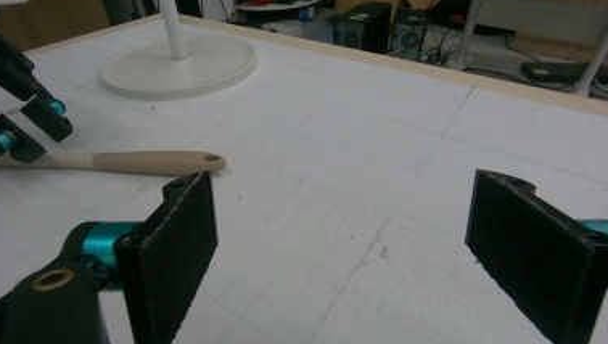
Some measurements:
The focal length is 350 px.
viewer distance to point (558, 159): 30.9 cm
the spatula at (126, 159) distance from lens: 29.8 cm
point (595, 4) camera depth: 171.3 cm
